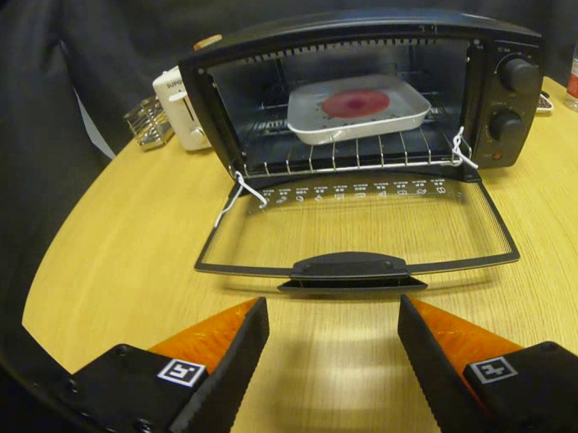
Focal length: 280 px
In the real scene, the toaster oven door at pixel (x=357, y=225) and the white tray at pixel (x=357, y=108) are separated by 13.1 cm, point to point.
The white tray at pixel (x=357, y=108) appears at a camera distance of 24.5 cm.
The distance from the camera to the white appliance at pixel (x=181, y=107) exceeds that to the spot at (x=347, y=111) by 9.3 cm.
The range from the camera to the spot at (x=415, y=148) is 23.0 cm.
Going straight from the white appliance at pixel (x=181, y=107) to the spot at (x=347, y=111) covers 23.8 cm.
The depth at the toaster oven door at pixel (x=357, y=225) is 23.6 cm.
